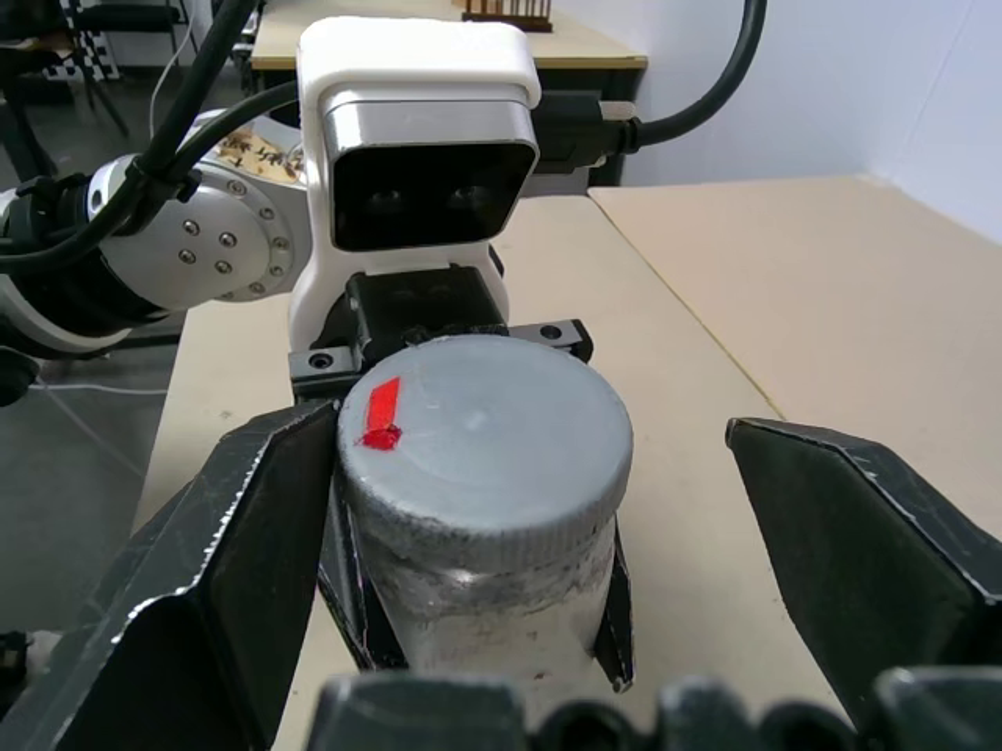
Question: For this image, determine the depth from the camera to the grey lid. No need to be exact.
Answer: 3 inches.

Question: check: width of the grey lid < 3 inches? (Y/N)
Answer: Y.

